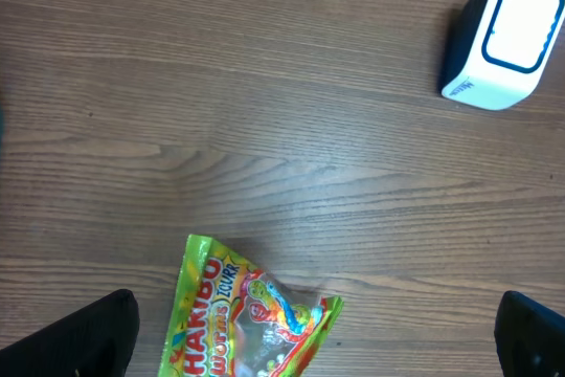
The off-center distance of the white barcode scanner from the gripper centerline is 8 inches right.
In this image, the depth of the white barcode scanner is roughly 14 inches.
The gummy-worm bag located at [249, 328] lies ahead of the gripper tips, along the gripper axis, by 6 inches.
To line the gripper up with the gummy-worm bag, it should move 2 inches left and 7 inches down.
